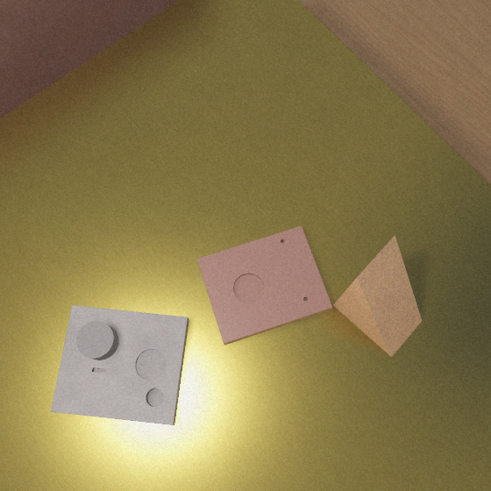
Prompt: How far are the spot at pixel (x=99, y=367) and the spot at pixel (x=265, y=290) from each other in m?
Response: 0.203m

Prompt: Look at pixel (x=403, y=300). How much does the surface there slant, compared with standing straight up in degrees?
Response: 32 degrees

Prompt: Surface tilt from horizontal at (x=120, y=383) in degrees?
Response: 0 degrees

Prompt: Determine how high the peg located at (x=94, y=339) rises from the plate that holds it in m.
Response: 0.025m

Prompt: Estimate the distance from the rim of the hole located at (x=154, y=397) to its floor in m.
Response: 0.011m

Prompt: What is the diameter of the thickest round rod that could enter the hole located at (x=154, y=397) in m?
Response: 0.020m

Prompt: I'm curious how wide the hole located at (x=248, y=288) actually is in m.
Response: 0.036m

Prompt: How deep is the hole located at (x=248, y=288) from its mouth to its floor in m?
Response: 0.006m

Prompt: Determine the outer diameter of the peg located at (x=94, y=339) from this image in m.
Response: 0.040m

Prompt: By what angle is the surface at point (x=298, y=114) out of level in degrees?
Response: 0 degrees

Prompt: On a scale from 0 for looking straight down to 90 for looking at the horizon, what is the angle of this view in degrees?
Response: 17 degrees

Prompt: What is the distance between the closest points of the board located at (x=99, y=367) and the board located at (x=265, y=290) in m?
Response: 0.030m

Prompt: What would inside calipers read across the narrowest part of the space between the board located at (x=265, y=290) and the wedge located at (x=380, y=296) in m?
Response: 0.005m

